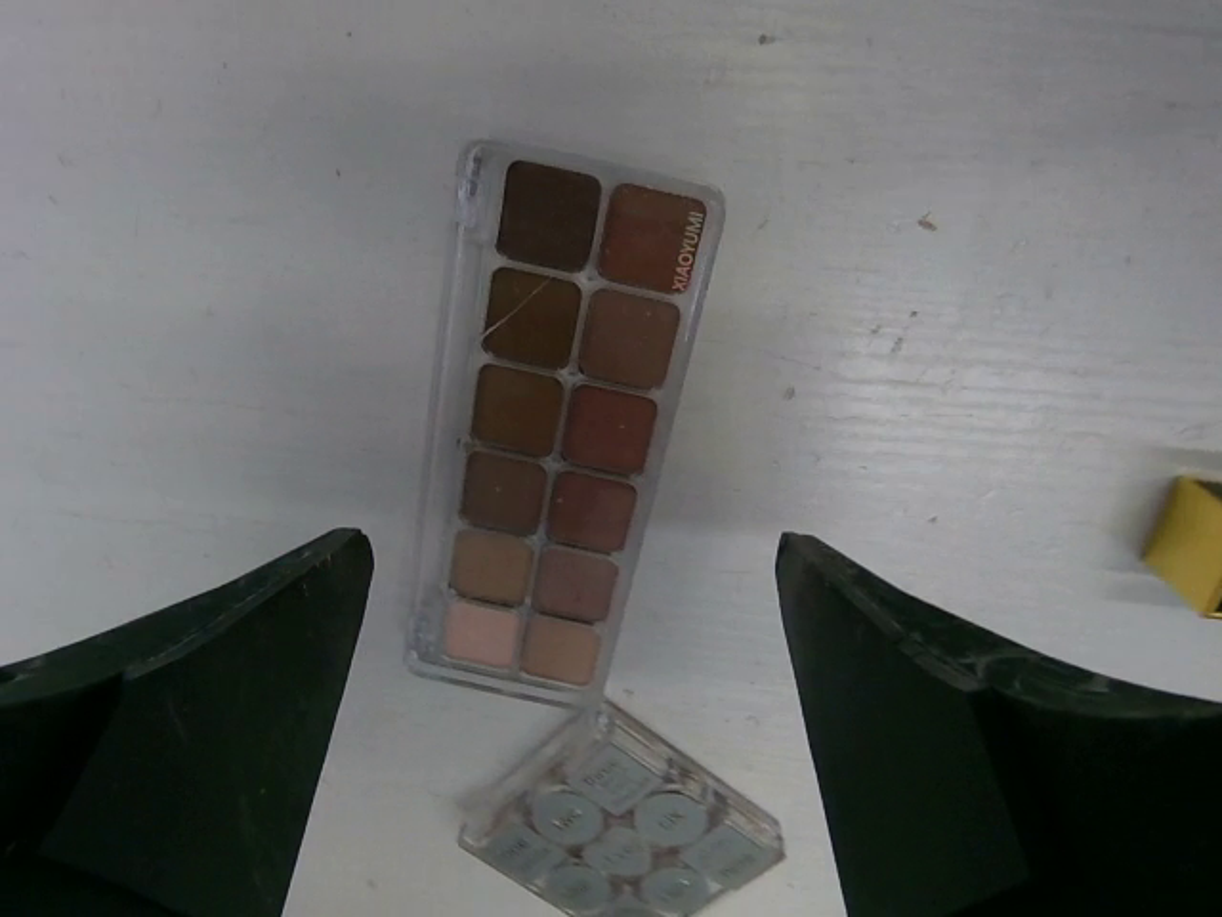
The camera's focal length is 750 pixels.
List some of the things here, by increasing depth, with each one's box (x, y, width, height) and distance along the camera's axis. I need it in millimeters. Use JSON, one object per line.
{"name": "brown eyeshadow palette", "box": [409, 143, 315, 560], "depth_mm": 161}
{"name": "yellow box", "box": [1144, 476, 78, 143], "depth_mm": 161}
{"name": "clear plastic case", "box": [460, 703, 325, 214], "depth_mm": 214}

